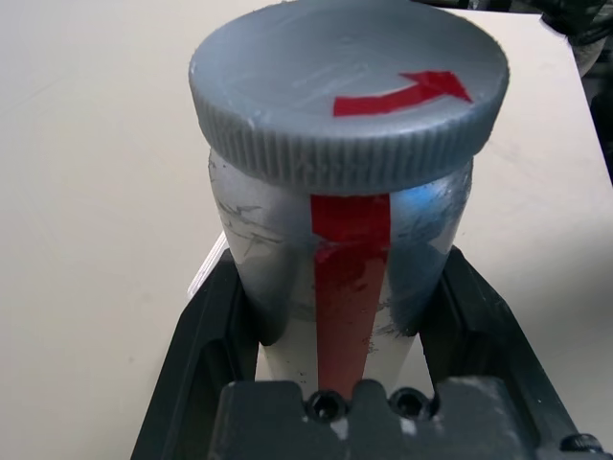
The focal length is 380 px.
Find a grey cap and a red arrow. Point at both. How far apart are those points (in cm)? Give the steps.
Grey cap: at (324, 96), depth ≈ 5.6 cm
Red arrow: at (433, 85), depth ≈ 5.6 cm
Gap in the image plane ≈ 1.6 cm
Depth gap = 5.6 − 5.6 = 0.0 cm
Distance = √(gap in the image plane² + depth gap²) = √(1.6² + 0.0²) = 1.6 cm
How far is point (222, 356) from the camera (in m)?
0.082
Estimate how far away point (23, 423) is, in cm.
19.5
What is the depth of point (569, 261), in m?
0.280
